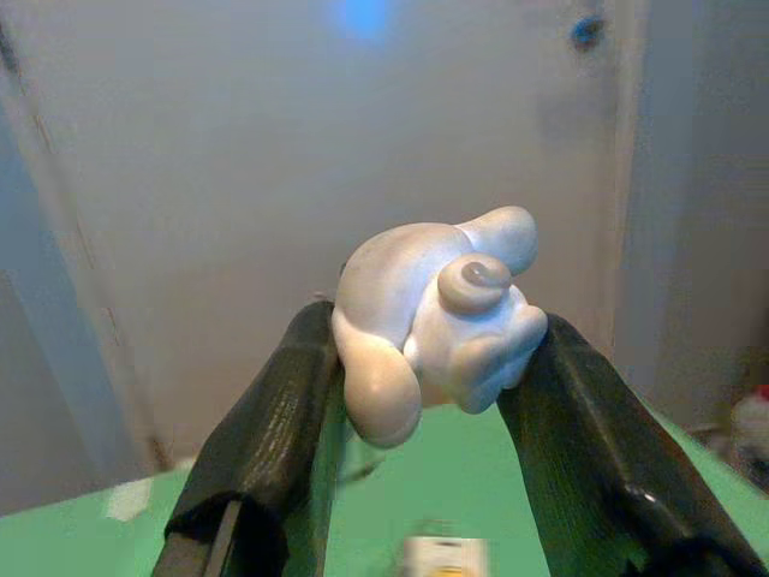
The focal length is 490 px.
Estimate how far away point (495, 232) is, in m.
0.093
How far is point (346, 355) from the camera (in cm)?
8.0
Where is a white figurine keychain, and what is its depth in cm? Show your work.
Location: (436, 327)
Opposite edges: (337, 347), (539, 309)
Size in pixels = sqrt((539 - 337)**2 + (347 - 309)**2) = 206 px
Actual size ~ 3.4 cm
Depth = focal length * actual size / size in pixels = 490 * 3.4 / 206 = 8.1 cm
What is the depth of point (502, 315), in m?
0.080
